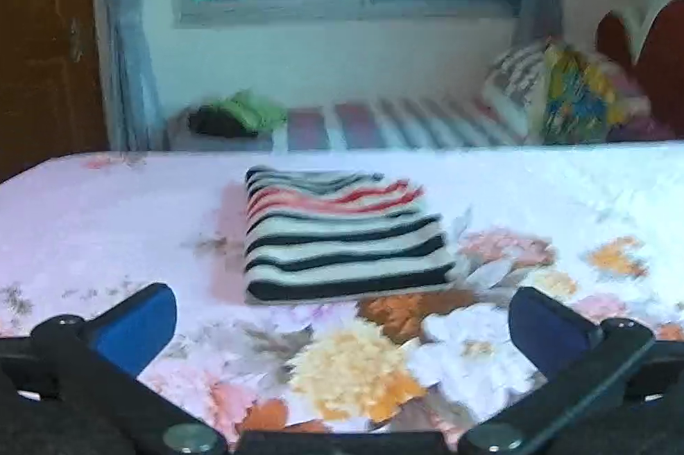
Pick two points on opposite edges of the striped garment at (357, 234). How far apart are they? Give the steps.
True size ≈ 15.8 cm
Opposite edges: (247, 234), (442, 234)
Apparent size = 442 − 247 = 195 px
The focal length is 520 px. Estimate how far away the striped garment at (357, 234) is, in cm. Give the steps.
Distance from the camera = focal length × true size / apparent size = 520 × 15.8 / 195 = 42.1 cm
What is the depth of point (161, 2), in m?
2.014
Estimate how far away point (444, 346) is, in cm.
32.5
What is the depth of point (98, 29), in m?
1.930
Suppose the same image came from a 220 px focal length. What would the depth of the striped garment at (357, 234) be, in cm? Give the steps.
Distance from the camera = focal length × true size / apparent size = 220 × 15.8 / 195 = 17.8 cm
